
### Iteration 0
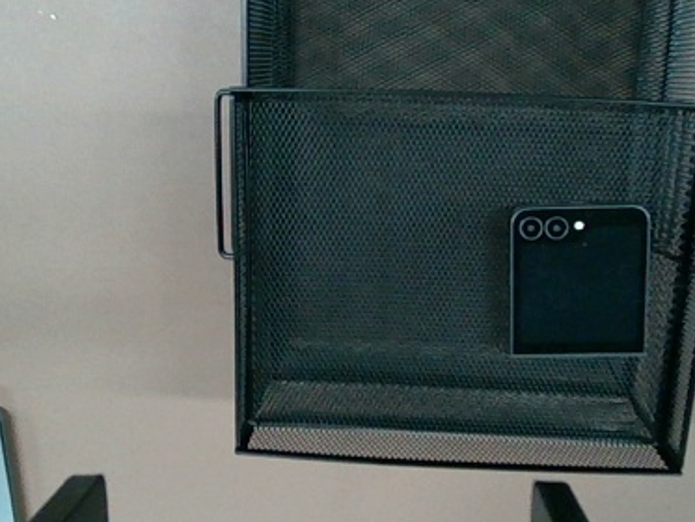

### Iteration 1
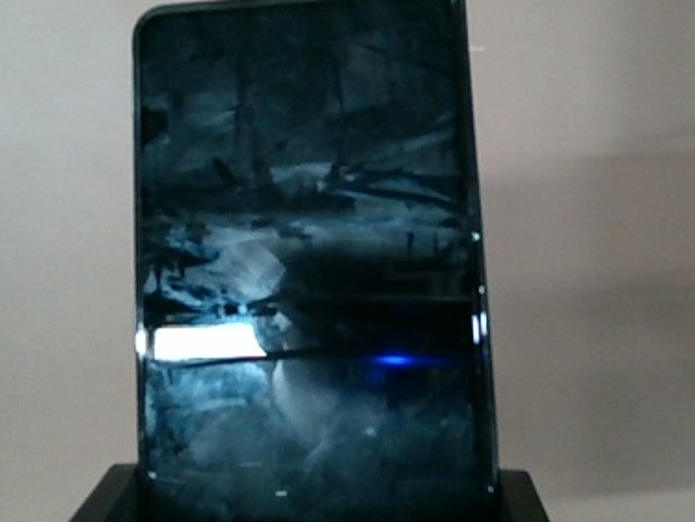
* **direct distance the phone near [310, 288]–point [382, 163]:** 1.1 inches.
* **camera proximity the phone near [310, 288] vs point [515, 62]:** The phone near [310, 288].
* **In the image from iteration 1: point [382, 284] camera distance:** 5.6 inches.
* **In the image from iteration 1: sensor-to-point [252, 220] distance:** 5.7 inches.
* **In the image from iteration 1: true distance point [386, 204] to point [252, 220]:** 1.1 inches.
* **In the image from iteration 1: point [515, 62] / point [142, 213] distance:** 12.8 inches.
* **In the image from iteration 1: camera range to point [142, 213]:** 5.8 inches.
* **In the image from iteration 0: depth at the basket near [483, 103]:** 14.2 inches.
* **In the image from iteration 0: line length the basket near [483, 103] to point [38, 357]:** 15.9 inches.
